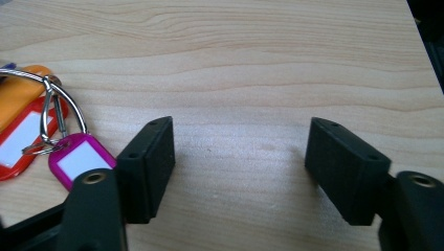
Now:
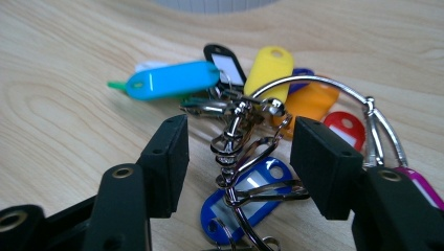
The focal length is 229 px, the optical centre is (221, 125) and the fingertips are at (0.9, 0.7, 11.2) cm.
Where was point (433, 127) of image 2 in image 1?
[135, 86]
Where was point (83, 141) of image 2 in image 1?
out of view
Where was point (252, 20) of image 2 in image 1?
out of view
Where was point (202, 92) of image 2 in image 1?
out of view
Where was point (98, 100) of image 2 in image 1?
out of view
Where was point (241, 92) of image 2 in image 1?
out of view
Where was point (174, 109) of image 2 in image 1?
out of view
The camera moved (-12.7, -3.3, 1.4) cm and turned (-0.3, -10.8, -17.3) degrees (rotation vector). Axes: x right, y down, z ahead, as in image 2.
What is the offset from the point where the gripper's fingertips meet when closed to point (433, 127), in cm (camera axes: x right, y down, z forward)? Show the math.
Same point in image 1: (135, 86)
Lens distortion: small
With the camera's turn undone = (135, 86) rotated by (0.3, 10.8, 17.3) degrees = (196, 70)
Shift in x = 196 - 433 = -237 px
Pixels from centre = 196 - 221 = -25 px
Depth = (focal length * move right - pixels from centre * move ahead) / shift = (229 * (-12.7) - (-25) * 1.4) / (-237) = (-2908.3 - (-35)) / (-237) = -2873.3 / (-237) = 12.1 cm
Right of the camera = (x - centre x) * depth / focal length = (433 - 221) * 12.1 / 229 = 11.2 cm
Down from the camera = (y - centre y) * depth / focal length = (127 - 125) * 12.1 / 229 = 0.1 cm
Offset = (right, down, depth) - fingertips = (11.2, 0.1, 12.1) - (0.9, 0.7, 11.2) = (10.3, -0.6, 0.9) cm
Would the fingertips close on that exact spot? no
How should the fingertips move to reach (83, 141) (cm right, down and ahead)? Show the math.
Same point in image 1: out of view, so can't triangulate
Estimated depth ~ 12.5 cm
Right of the camera = (x - centre x) * depth / focal length = (83 - 221) * 12.5 / 229 = -7.5 cm
Down from the camera = (y - centre y) * depth / focal length = (141 - 125) * 12.5 / 229 = 0.9 cm
Offset = (right, down, depth) - fingertips = (-7.5, 0.9, 12.5) - (0.9, 0.7, 11.2) = (-8.4, 0.2, 1.3) cm
Would the fingertips close on that exact spot? no
